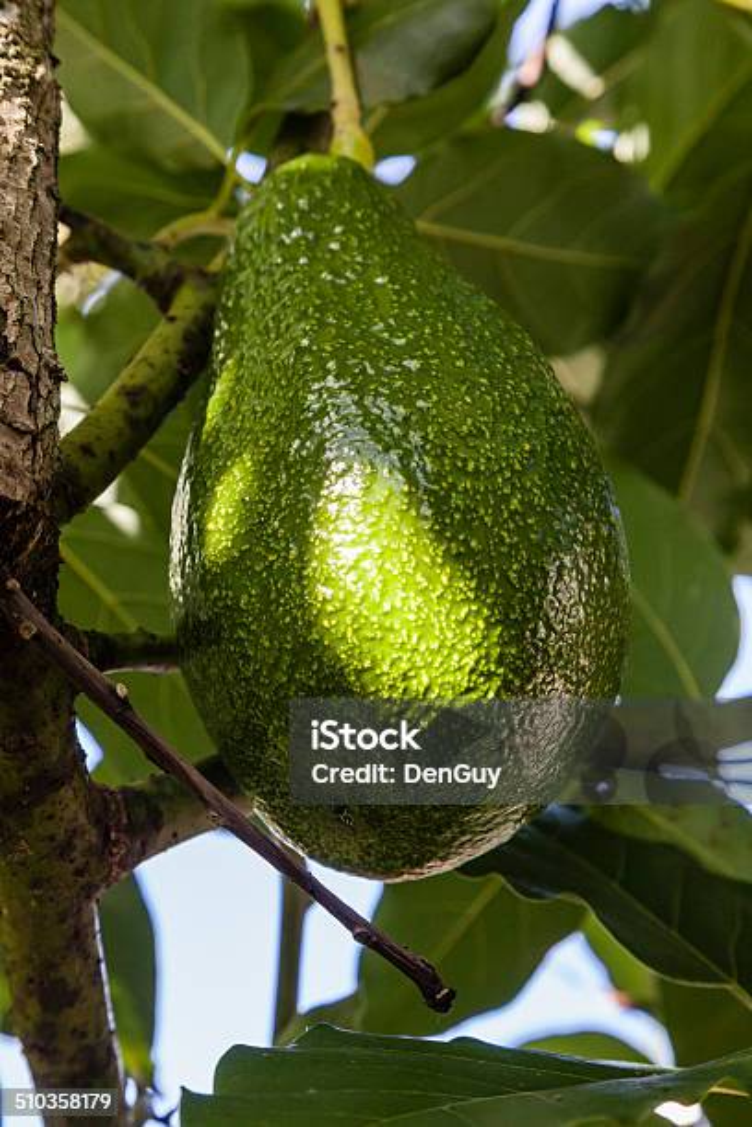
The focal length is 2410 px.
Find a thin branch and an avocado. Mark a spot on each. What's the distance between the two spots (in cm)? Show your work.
Thin branch: at (137, 400), depth ~ 42.0 cm
Avocado: at (382, 514), depth ~ 37.9 cm
Difference in the image plane ~ 4.7 cm
Depth difference = 42.0 - 37.9 = 4.1 cm
Total distance = sqrt(difference in the image plane**2 + depth difference**2) = sqrt(4.7**2 + 4.1**2) = 6.2 cm
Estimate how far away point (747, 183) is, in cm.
62.2
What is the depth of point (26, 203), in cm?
37.1
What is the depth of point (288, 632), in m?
0.376
